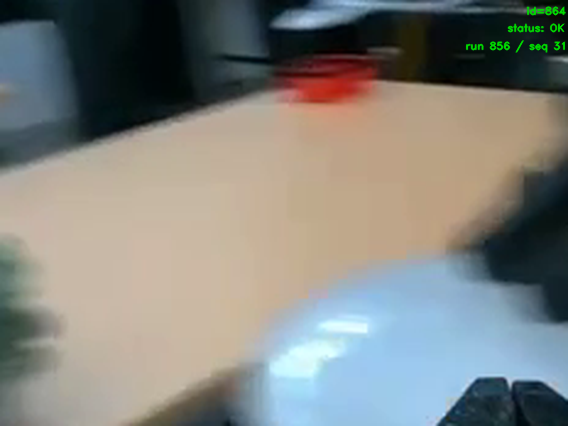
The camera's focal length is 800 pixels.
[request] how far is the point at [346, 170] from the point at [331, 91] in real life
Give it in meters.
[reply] Around 0.389 metres
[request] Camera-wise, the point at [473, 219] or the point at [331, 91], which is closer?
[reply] The point at [473, 219]
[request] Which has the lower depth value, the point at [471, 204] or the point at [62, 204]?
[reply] The point at [471, 204]
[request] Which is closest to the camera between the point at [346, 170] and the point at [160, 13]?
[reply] The point at [346, 170]
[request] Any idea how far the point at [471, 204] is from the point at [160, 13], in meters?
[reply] Around 3.379 metres
